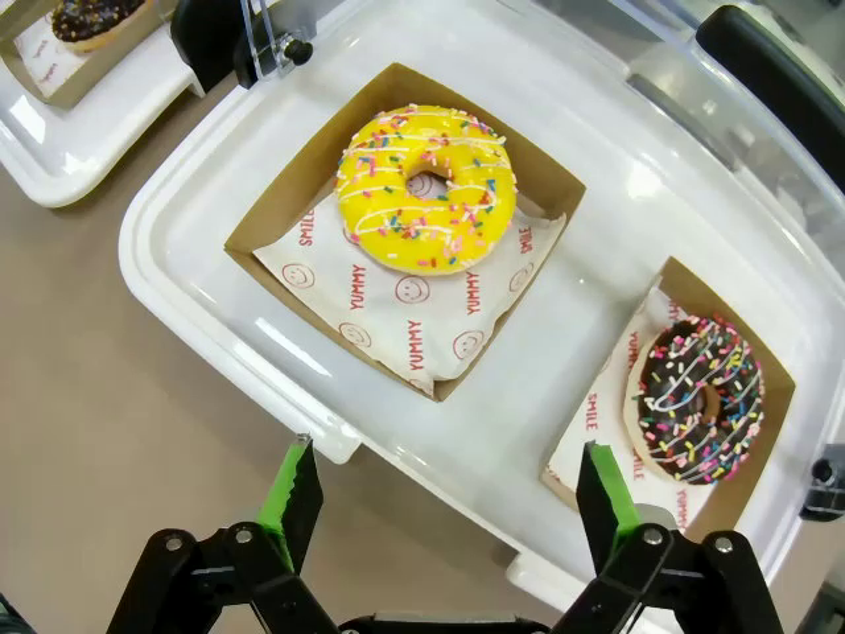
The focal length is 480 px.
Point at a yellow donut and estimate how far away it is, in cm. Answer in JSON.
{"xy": [439, 237], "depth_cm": 22.2}
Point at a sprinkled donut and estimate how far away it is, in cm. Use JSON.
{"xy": [693, 399], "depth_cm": 22.0}
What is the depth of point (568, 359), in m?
0.253
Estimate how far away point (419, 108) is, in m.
0.236
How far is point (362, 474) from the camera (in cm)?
24.1
